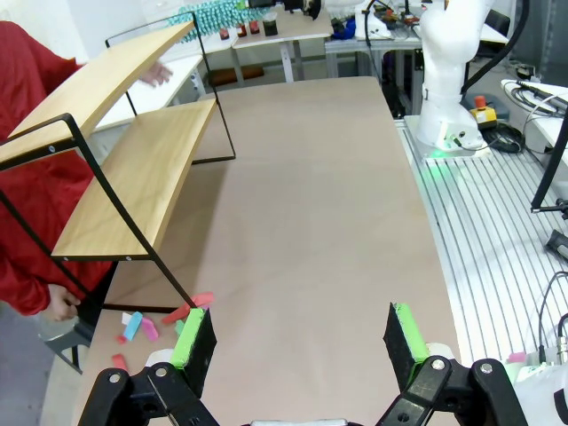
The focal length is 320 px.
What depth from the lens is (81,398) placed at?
395 millimetres

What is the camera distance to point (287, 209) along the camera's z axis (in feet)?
2.014

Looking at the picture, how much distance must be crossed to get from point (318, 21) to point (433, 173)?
164.2 centimetres

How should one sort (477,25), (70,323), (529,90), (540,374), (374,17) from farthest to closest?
1. (374,17)
2. (70,323)
3. (529,90)
4. (477,25)
5. (540,374)

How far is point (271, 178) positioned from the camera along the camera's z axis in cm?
68.4

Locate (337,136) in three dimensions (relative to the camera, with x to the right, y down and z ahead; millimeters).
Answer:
(116, -199, 754)

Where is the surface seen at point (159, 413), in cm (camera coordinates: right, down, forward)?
(-4.6, 6.8, 9.3)

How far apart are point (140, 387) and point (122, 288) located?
1.718 ft

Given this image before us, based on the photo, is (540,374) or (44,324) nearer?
(540,374)

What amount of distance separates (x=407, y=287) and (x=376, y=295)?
0.051 m

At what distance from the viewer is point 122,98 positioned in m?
1.226

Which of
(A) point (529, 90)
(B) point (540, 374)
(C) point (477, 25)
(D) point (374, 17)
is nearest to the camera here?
(B) point (540, 374)

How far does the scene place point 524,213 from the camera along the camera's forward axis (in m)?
0.681

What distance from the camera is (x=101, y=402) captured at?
0.250ft

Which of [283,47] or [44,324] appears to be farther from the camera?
[283,47]

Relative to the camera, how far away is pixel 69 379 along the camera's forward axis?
3.997 feet

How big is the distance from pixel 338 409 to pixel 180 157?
17.51 inches

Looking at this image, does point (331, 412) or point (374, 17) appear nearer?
point (331, 412)

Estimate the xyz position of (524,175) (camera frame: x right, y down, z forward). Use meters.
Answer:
(0.697, -0.129, 0.770)

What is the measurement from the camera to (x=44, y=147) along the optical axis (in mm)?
247

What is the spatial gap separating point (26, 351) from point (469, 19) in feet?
7.680

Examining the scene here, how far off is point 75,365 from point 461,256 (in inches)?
61.18

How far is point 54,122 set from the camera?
27.5 cm
